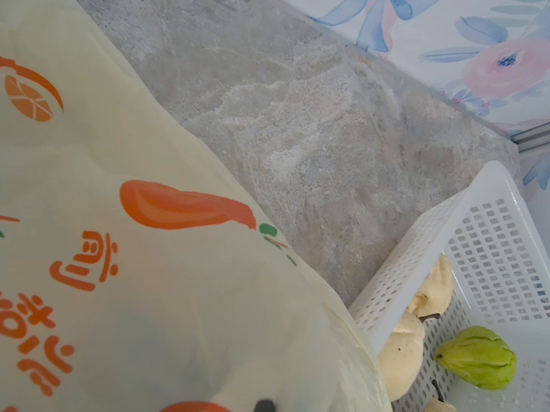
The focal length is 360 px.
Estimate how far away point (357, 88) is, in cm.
44.1
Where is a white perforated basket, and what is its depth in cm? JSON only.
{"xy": [493, 182], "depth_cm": 40.7}
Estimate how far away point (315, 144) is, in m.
0.385
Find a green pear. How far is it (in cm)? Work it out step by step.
Pixel: (479, 356)
Opposite edges: (465, 380), (493, 332)
Size in the image = sqrt((493 - 465)**2 + (380 - 332)**2) = 56 px
Actual size ~ 6.3 cm
Depth = focal length * actual size / size in the image = 360 * 6.3 / 56 = 40.5 cm
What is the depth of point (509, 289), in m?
0.479
